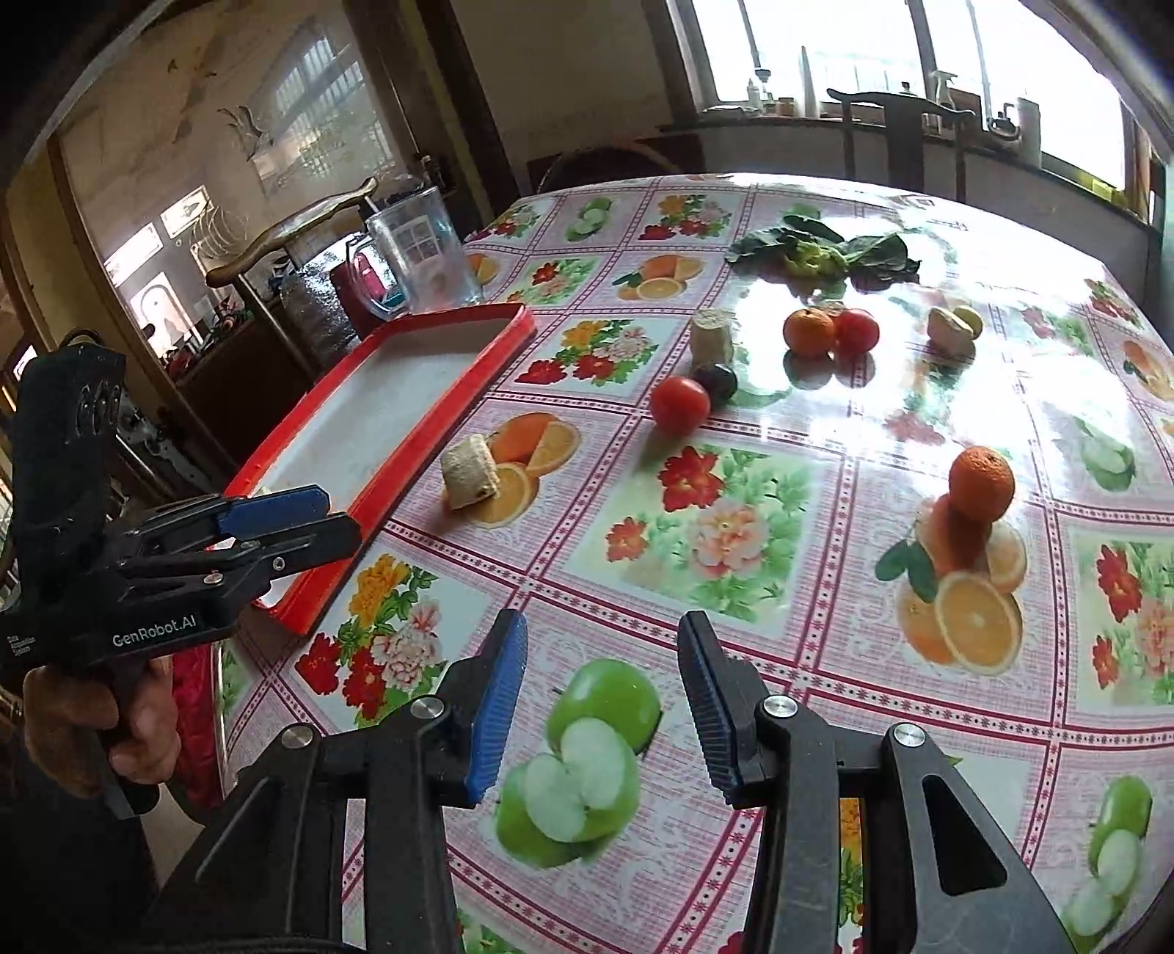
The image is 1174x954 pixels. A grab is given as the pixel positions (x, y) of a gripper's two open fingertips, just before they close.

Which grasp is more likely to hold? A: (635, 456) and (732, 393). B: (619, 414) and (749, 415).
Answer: B

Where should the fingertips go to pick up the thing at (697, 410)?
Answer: [[628, 406], [740, 432]]

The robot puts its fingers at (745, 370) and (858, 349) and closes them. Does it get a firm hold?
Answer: No

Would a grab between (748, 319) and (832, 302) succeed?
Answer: No

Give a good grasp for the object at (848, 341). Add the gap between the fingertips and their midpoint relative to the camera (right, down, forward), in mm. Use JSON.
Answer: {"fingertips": [[768, 330], [892, 347]], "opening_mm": 88, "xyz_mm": [155, -112, 258]}

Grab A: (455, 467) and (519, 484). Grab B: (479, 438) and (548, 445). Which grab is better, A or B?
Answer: A

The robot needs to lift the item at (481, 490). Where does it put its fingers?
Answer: [[418, 518], [533, 454]]

